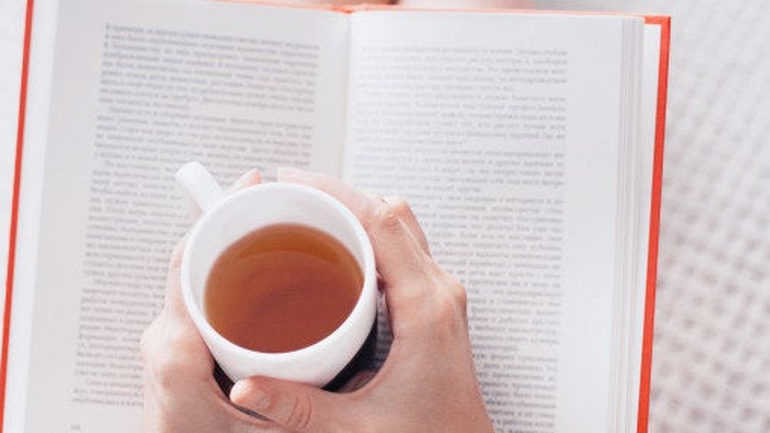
Which lies at a shorter distance from the camera: the spot at (577, 133) or the white ceramic mug at (248, 221)? Answer in a sentence.
The white ceramic mug at (248, 221) is nearer.
The white ceramic mug at (248, 221) and the mug rim at (314, 346): distance? Tell me briefly.
0.076 metres or so.
Compute the depth of the mug rim in camera coordinates. Answer in a sentence.
I'd say 0.581 metres.
What's the distance to the spot at (485, 124) from the camera position? Answer in a sentence.
The depth is 0.741 metres.
The tea in mug at (281, 288) — depth? Tell me briefly.
About 0.657 metres from the camera.
